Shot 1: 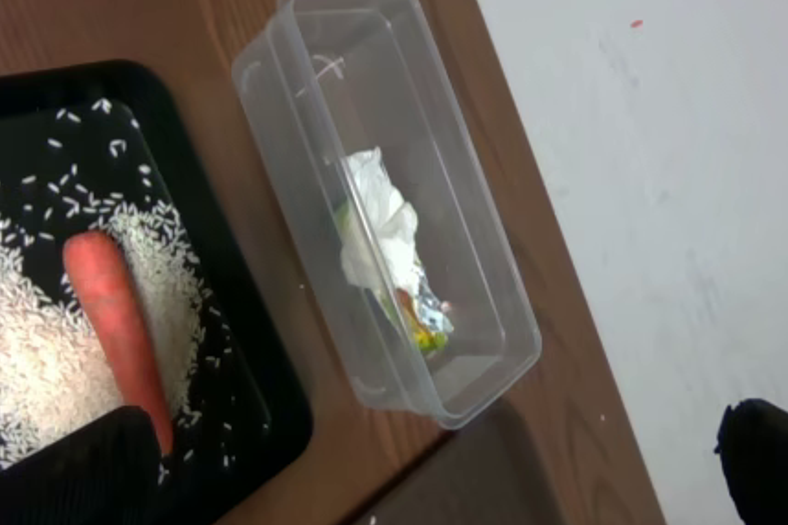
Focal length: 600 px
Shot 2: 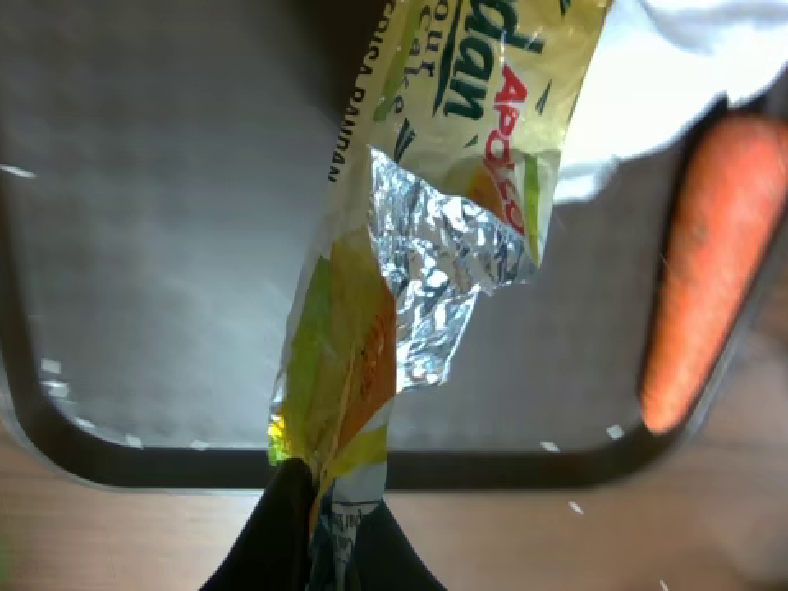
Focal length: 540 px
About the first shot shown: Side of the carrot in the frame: left.
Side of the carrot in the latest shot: right.
